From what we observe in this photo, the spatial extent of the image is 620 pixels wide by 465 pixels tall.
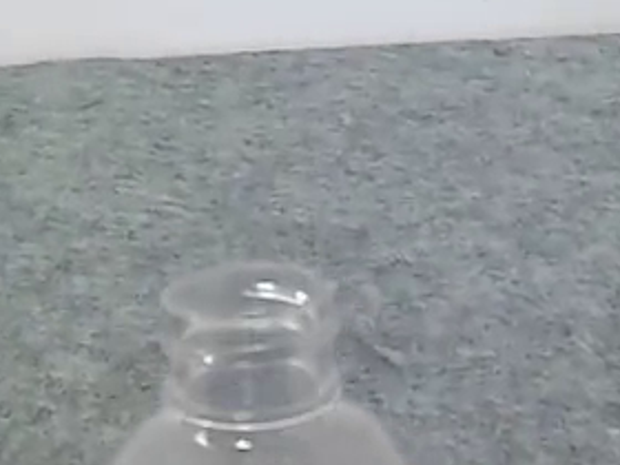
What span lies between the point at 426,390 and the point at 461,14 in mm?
243

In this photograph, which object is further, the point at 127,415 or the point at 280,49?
the point at 280,49

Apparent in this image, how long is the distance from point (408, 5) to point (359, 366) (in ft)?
0.75

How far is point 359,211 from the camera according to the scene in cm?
36.7

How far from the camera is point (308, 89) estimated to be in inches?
16.93

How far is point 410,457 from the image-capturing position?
0.28 metres

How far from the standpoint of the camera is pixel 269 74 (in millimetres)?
439

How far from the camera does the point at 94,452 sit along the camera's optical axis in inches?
10.79

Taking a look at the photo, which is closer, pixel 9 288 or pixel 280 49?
pixel 9 288

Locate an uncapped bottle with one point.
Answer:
(251, 364)

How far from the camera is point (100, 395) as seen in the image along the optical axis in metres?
0.29

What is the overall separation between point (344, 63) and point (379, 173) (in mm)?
85

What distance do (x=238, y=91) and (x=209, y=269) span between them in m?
0.11

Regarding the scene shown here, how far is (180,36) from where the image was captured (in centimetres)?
46.1

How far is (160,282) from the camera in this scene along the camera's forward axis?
0.33 meters

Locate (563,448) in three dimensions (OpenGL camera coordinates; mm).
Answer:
(73, -62, -286)

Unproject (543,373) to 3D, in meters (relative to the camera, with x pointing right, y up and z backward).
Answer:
(0.073, -0.044, -0.309)
